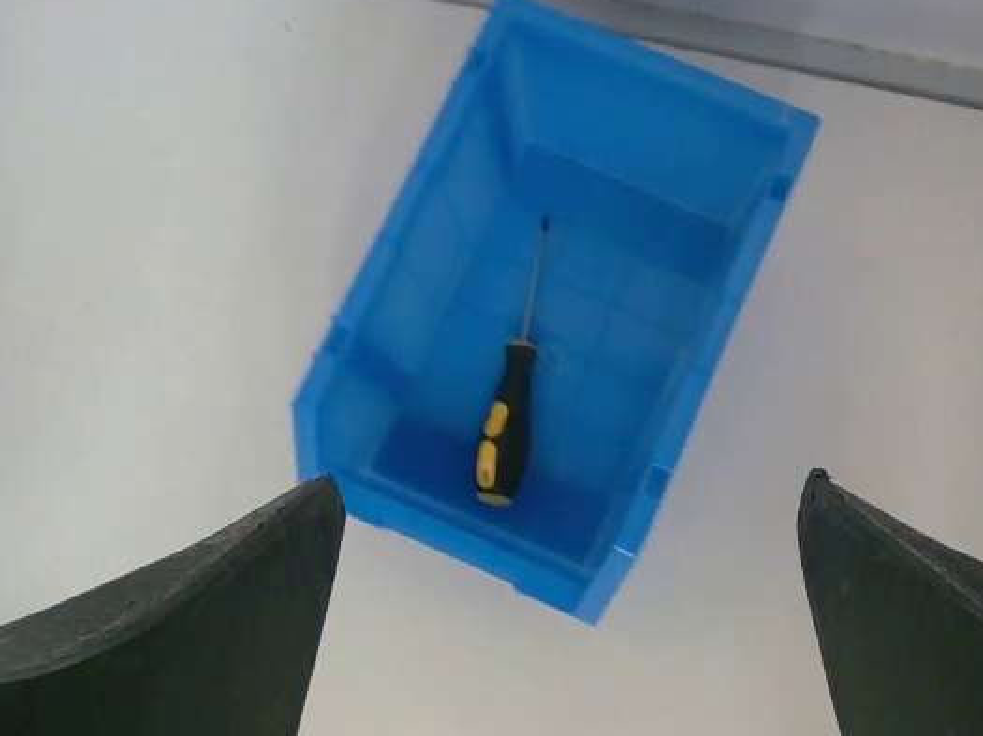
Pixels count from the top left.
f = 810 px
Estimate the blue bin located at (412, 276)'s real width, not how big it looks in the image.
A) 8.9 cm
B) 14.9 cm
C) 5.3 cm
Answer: B) 14.9 cm
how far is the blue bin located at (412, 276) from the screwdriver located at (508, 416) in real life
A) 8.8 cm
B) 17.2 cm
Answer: A) 8.8 cm
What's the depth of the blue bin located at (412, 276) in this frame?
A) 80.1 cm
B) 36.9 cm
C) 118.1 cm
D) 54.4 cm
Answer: B) 36.9 cm
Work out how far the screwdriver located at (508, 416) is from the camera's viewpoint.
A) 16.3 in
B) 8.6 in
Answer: A) 16.3 in
